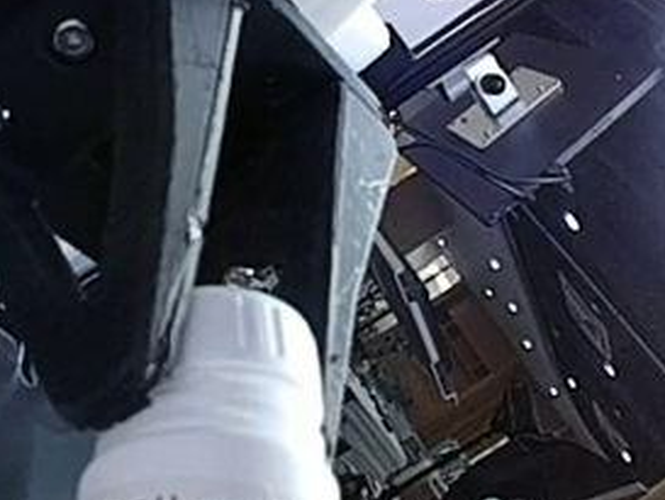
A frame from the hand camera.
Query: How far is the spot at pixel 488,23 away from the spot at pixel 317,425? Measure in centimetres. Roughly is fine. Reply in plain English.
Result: Measured in 3D, the distance from the spot at pixel 488,23 to the spot at pixel 317,425 is 79 cm.
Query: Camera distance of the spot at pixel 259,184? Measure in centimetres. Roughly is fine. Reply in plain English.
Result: Seen from the camera, the spot at pixel 259,184 lies at a depth of 16 cm.
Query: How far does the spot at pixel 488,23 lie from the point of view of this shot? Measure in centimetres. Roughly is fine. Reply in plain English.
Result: From where the picture was taken, the spot at pixel 488,23 is about 83 cm away.
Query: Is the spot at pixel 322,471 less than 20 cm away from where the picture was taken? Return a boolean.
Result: True
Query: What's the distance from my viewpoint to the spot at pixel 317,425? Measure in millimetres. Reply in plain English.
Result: The distance from the camera to the spot at pixel 317,425 is 104 mm.
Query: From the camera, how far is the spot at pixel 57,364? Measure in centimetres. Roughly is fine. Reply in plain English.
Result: In this image, the depth of the spot at pixel 57,364 is roughly 10 cm.
